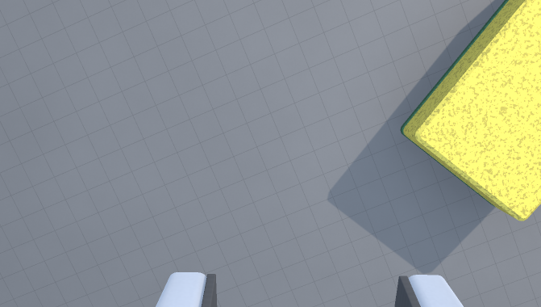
The sponge near [523, 93] and the surface at [359, 77]: distance in centimeters? A rough figure will do. Spell it out. Answer: eight centimetres
Assess if the sponge near [523, 93] is at a larger distance from the camera than the surface at [293, 218]. (Y/N) Answer: N
depth from camera for the surface at [76, 210]
Give it in centimeters. A rough figure will do. Spell it out. Answer: twenty-eight centimetres
please estimate depth for the surface at [514, 300]
Give it in centimeters. A rough figure will do. Spell it out. Answer: twenty-eight centimetres
Using depth, how far is the surface at [514, 300] from the surface at [76, 210] in centimeters? A rough figure will do. Spell it out. Answer: twenty-seven centimetres
What's the range from the camera to the surface at [188, 43] in centimeters? A rough figure will do. Spell it out. Answer: twenty-seven centimetres
